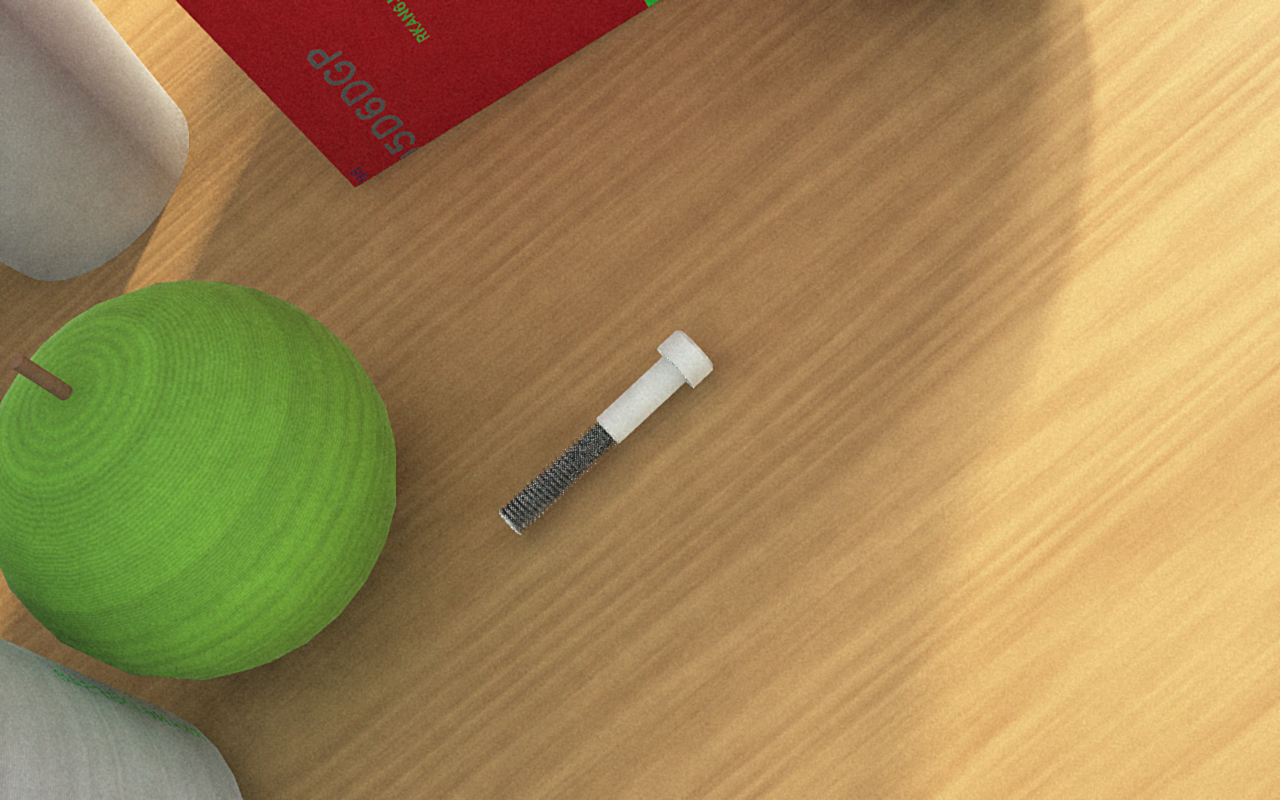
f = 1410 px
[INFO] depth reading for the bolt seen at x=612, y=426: 239 millimetres
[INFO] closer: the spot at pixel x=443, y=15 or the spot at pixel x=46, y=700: the spot at pixel x=46, y=700
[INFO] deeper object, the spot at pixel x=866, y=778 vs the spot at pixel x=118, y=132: the spot at pixel x=118, y=132
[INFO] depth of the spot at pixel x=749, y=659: 217 millimetres
